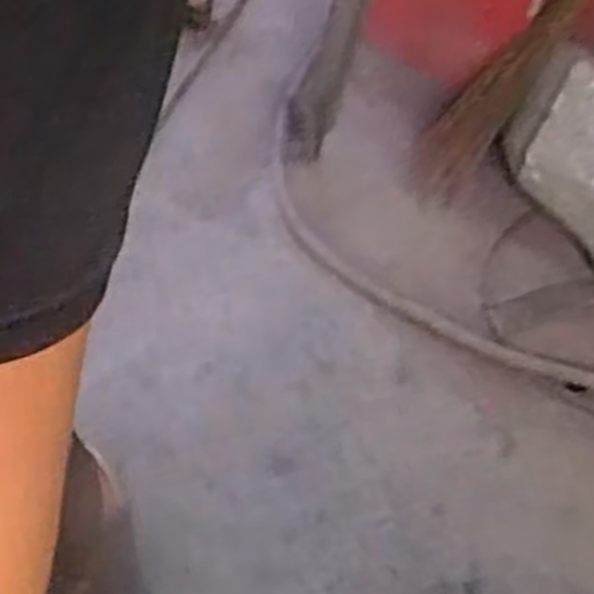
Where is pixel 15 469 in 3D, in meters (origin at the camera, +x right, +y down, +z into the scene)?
(-0.073, 0.045, 0.272)

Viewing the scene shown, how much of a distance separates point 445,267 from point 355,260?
11.6 cm

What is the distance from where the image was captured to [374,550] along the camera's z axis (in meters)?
1.238

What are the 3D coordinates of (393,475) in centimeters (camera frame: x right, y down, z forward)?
(11.3, 21.1, 126.7)

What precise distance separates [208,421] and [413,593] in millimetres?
309

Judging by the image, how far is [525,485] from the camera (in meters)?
1.285

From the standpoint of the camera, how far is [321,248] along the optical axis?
55.40 inches

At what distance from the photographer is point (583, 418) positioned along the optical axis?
1.304m

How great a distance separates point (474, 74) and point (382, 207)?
0.209 m

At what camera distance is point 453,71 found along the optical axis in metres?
1.309

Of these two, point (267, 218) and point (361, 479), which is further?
point (267, 218)

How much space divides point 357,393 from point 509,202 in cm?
31.4

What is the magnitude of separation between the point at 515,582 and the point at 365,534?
0.178 metres

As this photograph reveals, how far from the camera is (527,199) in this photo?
1360mm

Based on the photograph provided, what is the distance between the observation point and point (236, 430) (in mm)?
1283

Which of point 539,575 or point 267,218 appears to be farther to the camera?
point 267,218

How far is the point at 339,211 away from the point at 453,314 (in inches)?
8.06

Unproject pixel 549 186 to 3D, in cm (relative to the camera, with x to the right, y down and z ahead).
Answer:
(32.0, -14.1, 135.0)

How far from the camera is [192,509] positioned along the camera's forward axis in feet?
4.091

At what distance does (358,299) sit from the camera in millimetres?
1358
